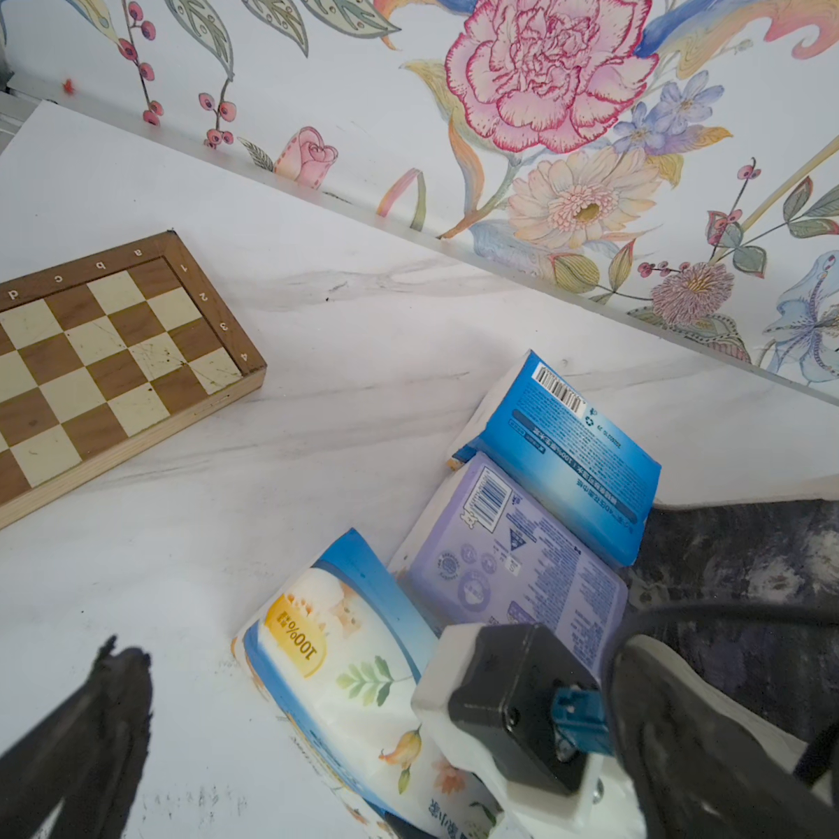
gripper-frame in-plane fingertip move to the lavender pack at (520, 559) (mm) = right 85, down 124
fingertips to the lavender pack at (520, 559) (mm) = 221
